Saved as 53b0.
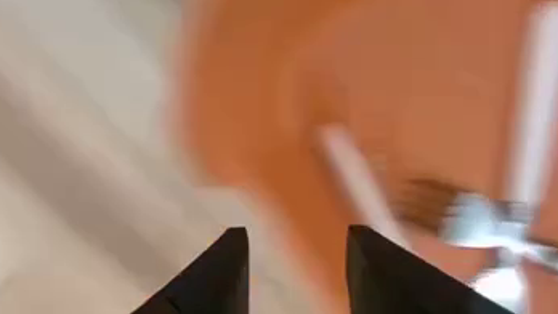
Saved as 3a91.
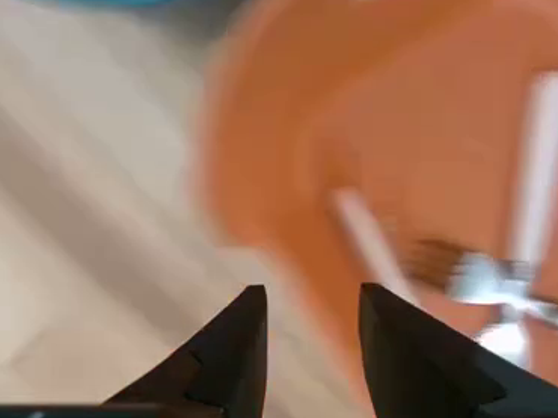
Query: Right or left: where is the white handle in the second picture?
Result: Right.
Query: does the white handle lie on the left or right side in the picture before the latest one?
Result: Right.
